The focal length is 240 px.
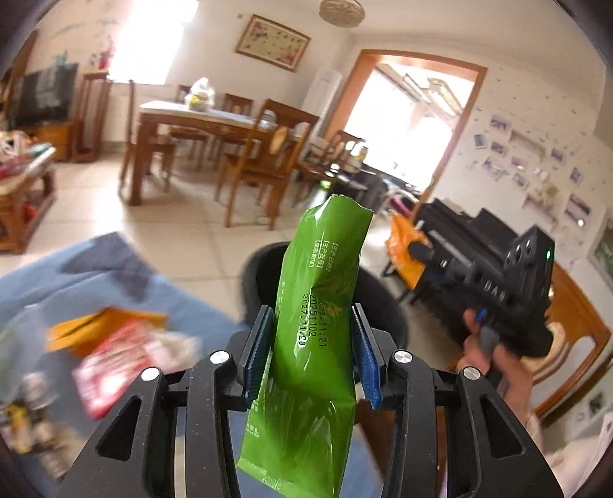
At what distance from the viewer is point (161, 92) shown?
206.3cm

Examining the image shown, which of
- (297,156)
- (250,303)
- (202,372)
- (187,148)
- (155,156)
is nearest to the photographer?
(202,372)

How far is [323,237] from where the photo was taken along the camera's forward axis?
0.389 ft

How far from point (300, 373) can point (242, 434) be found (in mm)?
149

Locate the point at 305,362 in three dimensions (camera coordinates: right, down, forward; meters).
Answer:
(-0.001, 0.044, 0.093)

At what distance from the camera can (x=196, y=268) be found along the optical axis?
4.259ft

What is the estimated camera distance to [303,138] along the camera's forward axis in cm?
157.5

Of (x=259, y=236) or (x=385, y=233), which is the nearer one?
(x=259, y=236)

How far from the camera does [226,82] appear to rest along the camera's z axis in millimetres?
2434

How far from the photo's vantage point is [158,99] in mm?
2105

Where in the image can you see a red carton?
(114, 356)

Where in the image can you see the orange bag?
(402, 249)

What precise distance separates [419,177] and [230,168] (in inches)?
156.79

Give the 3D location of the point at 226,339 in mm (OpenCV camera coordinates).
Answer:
(-92, 93, 247)

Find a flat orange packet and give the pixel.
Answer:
(103, 326)

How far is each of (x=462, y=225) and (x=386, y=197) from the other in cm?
153.7

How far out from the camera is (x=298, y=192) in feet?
8.028

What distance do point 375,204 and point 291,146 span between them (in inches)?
82.80

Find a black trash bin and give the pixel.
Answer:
[260,276]

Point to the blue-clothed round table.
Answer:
[57,276]

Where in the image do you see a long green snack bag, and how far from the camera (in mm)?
(317, 326), 102 mm

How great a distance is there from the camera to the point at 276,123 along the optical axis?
4.652 feet
